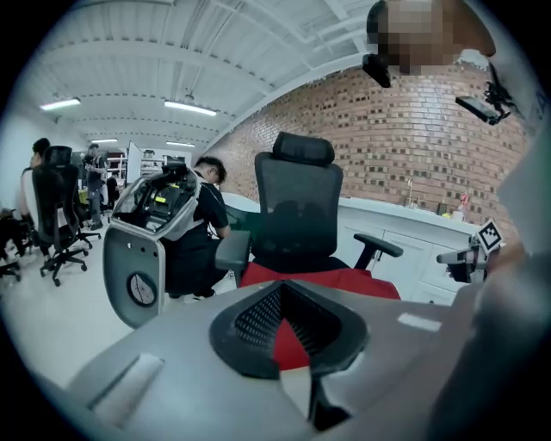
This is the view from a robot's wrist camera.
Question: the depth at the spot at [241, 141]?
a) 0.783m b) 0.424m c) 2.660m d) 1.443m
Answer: c

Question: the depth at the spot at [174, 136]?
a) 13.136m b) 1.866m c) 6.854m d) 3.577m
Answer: d

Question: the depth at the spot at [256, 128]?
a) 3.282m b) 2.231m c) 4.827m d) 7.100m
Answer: b

